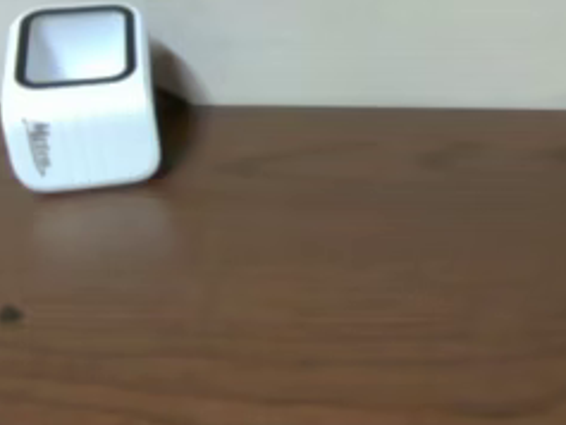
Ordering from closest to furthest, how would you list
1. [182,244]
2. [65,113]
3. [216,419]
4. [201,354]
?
[216,419], [201,354], [182,244], [65,113]

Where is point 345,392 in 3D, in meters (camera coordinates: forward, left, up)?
(0.341, -0.028, -0.079)

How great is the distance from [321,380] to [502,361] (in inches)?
3.27

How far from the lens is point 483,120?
0.575m

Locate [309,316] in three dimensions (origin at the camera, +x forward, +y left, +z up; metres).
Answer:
(0.391, -0.014, -0.052)

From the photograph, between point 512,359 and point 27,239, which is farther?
point 27,239

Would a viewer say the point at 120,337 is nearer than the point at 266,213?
Yes

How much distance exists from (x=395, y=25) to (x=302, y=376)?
12.35 inches

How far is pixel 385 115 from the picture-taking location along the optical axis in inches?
23.37

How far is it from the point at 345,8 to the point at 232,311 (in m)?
0.273

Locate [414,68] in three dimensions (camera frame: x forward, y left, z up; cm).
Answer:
(58.6, -10.1, 11.0)

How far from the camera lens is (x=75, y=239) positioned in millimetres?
479

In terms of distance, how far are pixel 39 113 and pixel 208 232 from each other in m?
0.124

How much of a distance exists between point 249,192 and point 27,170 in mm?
133

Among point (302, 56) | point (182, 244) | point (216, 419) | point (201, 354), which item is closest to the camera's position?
point (216, 419)

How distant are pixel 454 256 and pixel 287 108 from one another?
0.243 m

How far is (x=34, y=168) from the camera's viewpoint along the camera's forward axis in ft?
1.680

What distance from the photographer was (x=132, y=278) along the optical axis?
438mm

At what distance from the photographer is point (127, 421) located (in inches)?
13.53

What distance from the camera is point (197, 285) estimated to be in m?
0.425

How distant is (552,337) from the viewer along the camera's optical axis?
353 mm

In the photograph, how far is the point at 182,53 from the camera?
2.032ft

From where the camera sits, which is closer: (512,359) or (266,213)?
(512,359)
